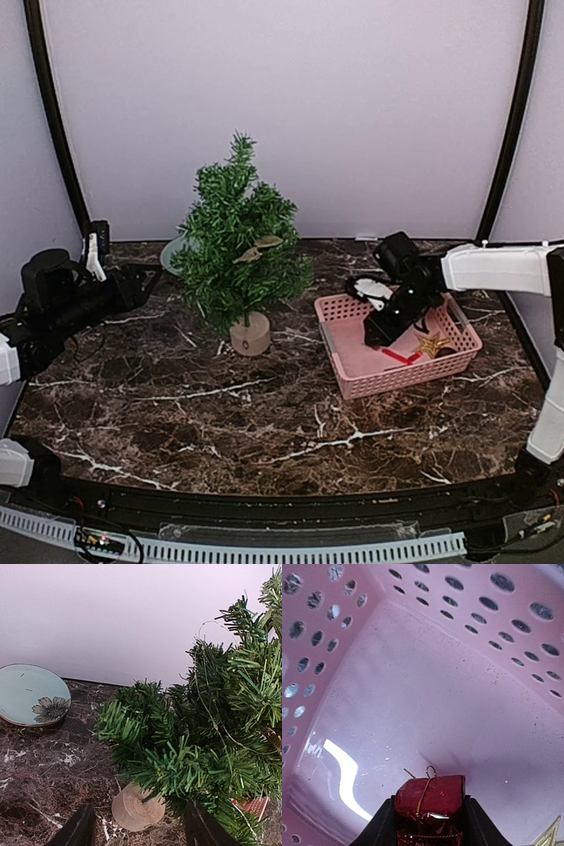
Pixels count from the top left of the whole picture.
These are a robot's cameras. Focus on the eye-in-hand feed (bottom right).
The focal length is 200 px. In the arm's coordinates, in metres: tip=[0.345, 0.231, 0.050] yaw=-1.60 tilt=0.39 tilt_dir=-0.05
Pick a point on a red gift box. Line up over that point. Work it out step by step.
Red gift box: at (429, 802)
Where the gripper would land: (430, 807)
Offset right in the picture ≈ 0.000 m
Offset up in the picture ≈ 0.009 m
Picture right, in the arm's axes = (cos(yaw), sin(yaw)) = (cos(-1.60), sin(-1.60)) = (-0.029, -1.000)
Picture up, in the arm's axes = (-sin(yaw), cos(yaw)) = (1.000, -0.029)
Move = offset right × picture right + offset up × picture up = 0.000 × (-0.029, -1.000) + 0.009 × (1.000, -0.029) = (0.009, 0.000) m
Goal = tip + move = (0.345, 0.231) + (0.009, 0.000) = (0.354, 0.231) m
Length of the move = √(0.009² + 0.000²) = 0.009 m
Lined up before moving (within 0.02 m)? 0.009 < 0.02, so yes
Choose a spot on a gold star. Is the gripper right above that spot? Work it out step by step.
Gold star: at (553, 835)
Where the gripper would land: (430, 807)
Offset right in the picture ≈ 0.109 m
Offset up in the picture ≈ -0.067 m
Picture right, in the arm's axes = (cos(yaw), sin(yaw)) = (cos(-1.60), sin(-1.60)) = (-0.029, -1.000)
Picture up, in the arm's axes = (-sin(yaw), cos(yaw)) = (1.000, -0.029)
Move = offset right × picture right + offset up × picture up = 0.109 × (-0.029, -1.000) + (-0.067) × (1.000, -0.029) = (-0.070, -0.107) m
Goal = tip + move = (0.345, 0.231) + (-0.070, -0.107) = (0.275, 0.124) m
Length of the move = √((-0.070)² + (-0.107)²) = 0.128 m
Lined up (within 0.02 m)? 0.128 ≥ 0.02, so no
